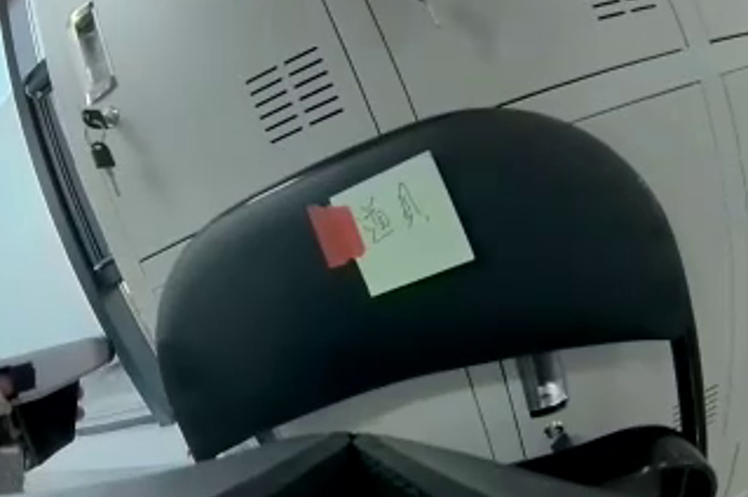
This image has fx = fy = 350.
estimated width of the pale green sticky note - 65 millimetres.
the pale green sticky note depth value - 231 millimetres.
